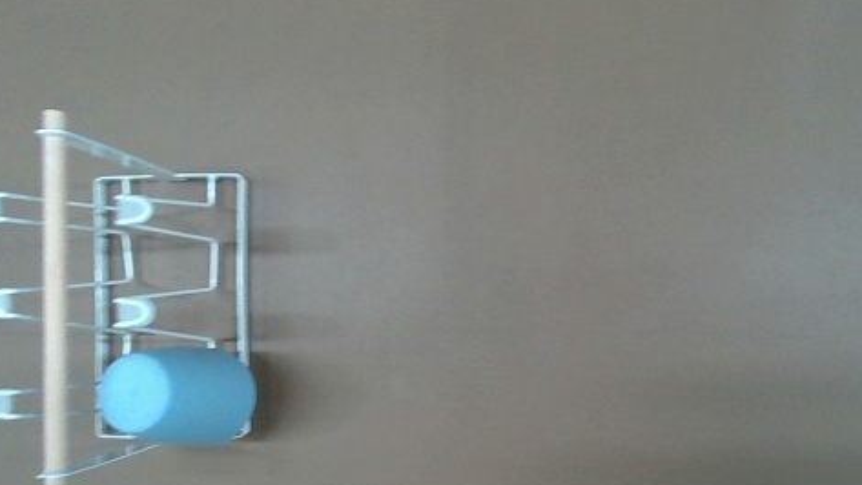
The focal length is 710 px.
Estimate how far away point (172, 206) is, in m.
0.620
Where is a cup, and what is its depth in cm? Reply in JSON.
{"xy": [177, 396], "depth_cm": 46.7}
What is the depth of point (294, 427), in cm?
61.3
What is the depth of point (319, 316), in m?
0.612
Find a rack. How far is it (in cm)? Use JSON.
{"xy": [243, 263], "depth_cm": 61.6}
